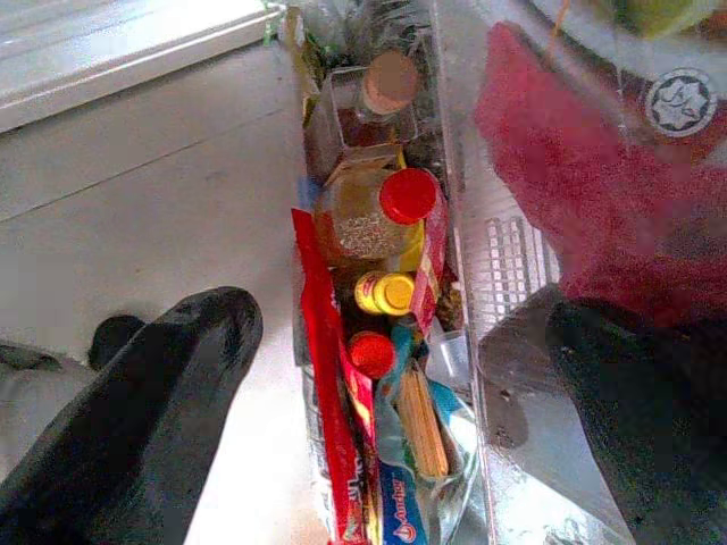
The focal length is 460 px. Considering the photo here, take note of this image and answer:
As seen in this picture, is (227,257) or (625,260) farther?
(227,257)

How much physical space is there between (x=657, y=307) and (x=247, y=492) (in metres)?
0.647

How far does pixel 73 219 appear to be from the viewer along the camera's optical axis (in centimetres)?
57.8

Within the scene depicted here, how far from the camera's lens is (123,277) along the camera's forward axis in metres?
0.594

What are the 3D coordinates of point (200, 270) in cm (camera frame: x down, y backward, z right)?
(0.4, -62.3, -22.4)

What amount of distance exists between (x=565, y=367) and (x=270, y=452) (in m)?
0.613

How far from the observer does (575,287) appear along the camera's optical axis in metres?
0.104

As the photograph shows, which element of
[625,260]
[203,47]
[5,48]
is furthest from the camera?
[203,47]

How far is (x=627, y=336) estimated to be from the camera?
2.94 inches

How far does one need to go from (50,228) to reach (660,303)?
66.0 centimetres

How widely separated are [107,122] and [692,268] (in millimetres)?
668

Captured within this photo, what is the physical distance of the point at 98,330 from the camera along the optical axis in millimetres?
580

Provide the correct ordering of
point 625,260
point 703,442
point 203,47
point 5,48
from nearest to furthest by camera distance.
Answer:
1. point 703,442
2. point 625,260
3. point 5,48
4. point 203,47

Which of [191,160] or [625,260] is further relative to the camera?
[191,160]

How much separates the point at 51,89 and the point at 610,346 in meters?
0.620

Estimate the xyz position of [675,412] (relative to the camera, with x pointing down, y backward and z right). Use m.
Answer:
(0.020, -0.063, 0.043)

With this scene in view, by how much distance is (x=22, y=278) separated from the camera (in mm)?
560

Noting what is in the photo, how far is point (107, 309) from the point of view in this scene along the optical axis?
587 mm

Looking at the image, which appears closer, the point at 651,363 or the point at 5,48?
the point at 651,363

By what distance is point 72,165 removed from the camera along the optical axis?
0.578m

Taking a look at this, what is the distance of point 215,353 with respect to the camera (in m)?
0.078

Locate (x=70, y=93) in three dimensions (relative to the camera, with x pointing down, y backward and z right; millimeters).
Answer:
(-205, -536, -346)

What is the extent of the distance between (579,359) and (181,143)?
2.079ft
